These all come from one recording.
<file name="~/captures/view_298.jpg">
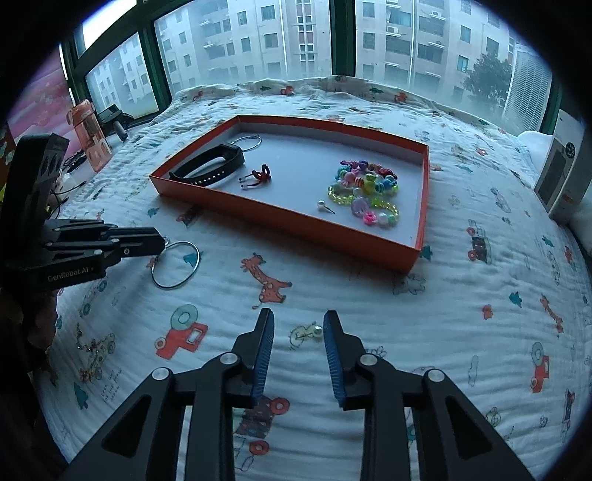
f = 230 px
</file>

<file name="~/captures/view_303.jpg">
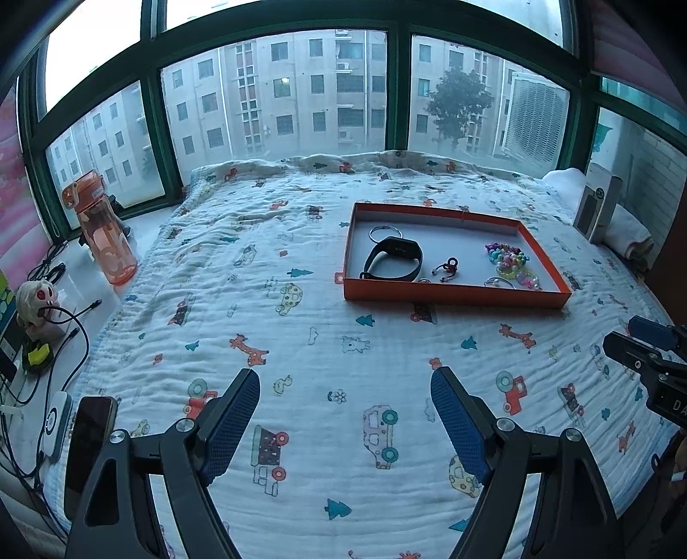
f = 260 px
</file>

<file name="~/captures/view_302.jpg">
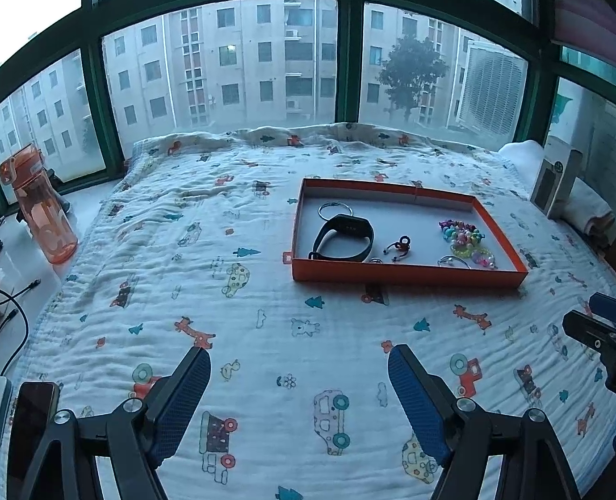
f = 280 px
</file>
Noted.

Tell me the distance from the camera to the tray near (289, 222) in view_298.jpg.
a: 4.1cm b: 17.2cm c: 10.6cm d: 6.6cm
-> b
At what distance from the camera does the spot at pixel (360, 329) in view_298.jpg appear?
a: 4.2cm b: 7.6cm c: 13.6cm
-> c
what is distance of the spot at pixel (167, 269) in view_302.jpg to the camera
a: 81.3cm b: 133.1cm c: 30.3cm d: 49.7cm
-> c
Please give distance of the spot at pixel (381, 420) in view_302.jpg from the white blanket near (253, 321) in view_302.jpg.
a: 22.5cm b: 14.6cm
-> b
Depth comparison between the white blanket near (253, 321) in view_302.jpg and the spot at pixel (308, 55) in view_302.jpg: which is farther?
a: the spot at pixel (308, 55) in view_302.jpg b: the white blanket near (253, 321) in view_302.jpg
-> a
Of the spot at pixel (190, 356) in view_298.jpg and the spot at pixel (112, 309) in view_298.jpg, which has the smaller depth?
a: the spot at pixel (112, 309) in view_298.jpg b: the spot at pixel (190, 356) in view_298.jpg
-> b
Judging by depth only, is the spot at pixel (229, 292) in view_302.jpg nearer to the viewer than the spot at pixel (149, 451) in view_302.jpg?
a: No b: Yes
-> a
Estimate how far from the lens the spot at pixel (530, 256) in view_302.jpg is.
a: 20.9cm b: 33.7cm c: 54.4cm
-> b
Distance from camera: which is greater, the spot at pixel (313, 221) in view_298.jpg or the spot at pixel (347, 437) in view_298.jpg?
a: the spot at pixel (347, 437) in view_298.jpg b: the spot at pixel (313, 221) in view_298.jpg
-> b
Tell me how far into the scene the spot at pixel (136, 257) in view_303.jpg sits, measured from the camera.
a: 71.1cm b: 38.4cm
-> b
